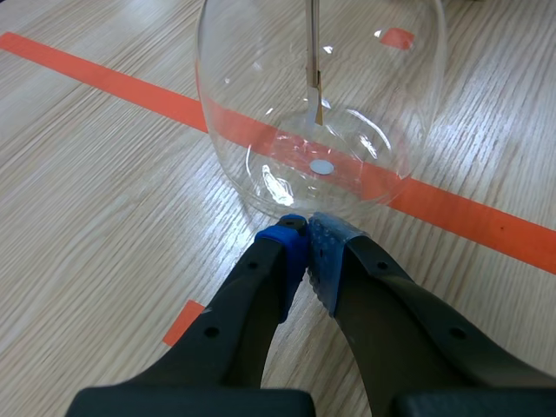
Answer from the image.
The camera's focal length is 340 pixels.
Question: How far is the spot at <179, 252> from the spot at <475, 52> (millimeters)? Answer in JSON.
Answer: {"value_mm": 208}

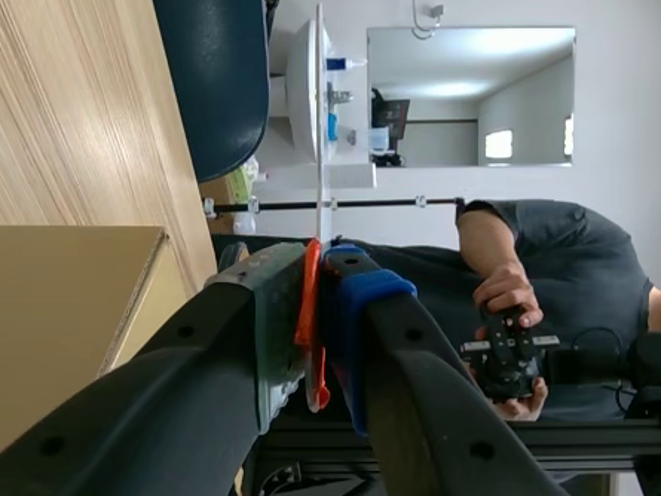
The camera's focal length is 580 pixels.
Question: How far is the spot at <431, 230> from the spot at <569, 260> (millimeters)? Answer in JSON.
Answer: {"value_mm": 1605}

